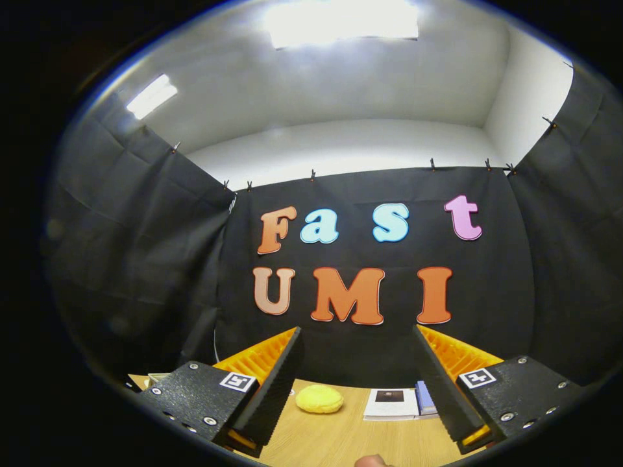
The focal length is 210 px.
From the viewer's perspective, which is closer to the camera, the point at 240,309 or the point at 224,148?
the point at 240,309

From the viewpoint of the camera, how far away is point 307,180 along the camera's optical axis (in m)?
1.511

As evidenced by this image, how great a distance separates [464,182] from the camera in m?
0.991

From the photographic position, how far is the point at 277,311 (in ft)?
3.700

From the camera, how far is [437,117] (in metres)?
1.957

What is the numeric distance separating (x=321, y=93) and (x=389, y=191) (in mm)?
1836

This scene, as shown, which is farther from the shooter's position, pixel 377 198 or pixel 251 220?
pixel 251 220

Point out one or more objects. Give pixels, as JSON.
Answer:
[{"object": "white booklet", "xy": [391, 403]}, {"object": "wooden table", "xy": [339, 441]}]

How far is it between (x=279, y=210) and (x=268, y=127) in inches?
75.57

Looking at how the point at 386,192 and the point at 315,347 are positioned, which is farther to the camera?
the point at 386,192

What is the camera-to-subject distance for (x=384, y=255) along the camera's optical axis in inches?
39.63

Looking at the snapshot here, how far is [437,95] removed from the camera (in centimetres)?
163.8

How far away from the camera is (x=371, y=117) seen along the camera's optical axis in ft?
7.370

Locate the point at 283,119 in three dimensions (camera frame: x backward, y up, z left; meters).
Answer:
(-2.441, 1.725, 0.464)

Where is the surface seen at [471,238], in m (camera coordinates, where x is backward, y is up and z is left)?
(-0.845, -0.020, -0.789)

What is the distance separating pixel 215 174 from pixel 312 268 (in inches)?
89.17

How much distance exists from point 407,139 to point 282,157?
141.8 centimetres

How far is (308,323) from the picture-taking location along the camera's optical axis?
1018mm
